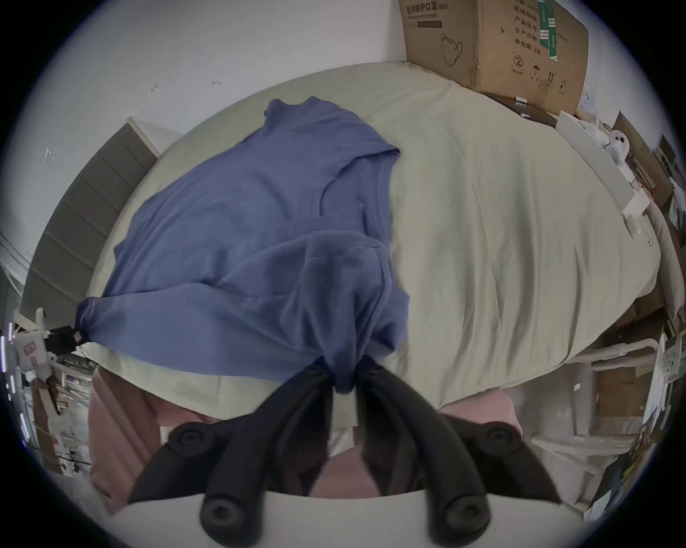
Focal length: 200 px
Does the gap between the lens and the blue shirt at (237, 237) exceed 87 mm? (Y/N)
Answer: Y
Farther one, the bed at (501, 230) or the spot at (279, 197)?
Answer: The spot at (279, 197).
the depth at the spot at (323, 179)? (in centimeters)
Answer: Depth: 20.9 cm.
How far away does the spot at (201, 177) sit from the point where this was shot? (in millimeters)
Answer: It's 294 mm away.
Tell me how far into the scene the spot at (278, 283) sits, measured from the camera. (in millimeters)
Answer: Approximately 158 mm.
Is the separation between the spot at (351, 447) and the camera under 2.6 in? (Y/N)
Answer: N
